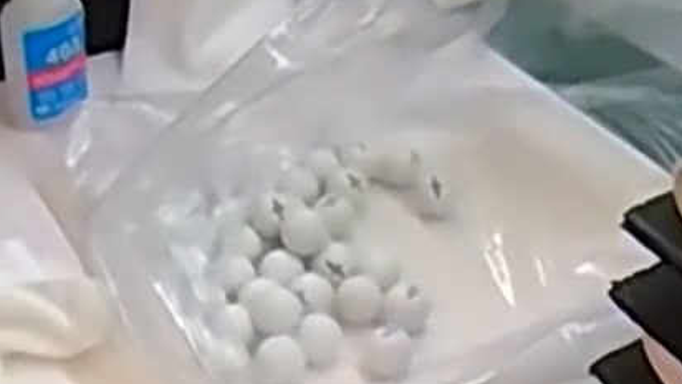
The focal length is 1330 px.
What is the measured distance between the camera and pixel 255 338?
44.6 cm

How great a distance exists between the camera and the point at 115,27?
59.0 centimetres

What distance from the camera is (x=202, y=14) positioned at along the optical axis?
0.584 meters

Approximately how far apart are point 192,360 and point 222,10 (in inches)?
8.35

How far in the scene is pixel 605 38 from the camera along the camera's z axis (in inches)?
22.93

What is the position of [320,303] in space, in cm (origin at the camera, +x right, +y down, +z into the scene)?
(-0.7, 3.9, 46.0)

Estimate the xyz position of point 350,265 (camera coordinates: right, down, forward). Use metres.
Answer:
(0.003, 0.026, 0.476)

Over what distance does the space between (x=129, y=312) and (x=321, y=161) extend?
128mm

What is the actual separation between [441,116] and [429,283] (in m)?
0.113

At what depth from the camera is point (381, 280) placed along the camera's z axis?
0.469 metres

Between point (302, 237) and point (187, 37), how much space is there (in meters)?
0.148

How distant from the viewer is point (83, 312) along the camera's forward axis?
0.435 metres

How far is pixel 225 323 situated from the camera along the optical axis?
445 mm

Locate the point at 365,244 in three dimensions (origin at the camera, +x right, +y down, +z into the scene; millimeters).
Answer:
(9, 20, 499)

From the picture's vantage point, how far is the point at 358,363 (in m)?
0.455

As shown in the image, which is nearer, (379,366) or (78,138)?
(379,366)

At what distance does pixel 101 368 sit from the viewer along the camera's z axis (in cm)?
44.4

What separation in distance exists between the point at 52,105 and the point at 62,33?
0.102ft

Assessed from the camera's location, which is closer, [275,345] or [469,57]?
[275,345]

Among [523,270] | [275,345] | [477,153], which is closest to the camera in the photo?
[275,345]

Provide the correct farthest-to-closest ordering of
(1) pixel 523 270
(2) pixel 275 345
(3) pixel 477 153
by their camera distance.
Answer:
(3) pixel 477 153
(1) pixel 523 270
(2) pixel 275 345

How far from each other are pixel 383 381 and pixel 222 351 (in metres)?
0.055

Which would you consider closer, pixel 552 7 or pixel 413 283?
pixel 413 283
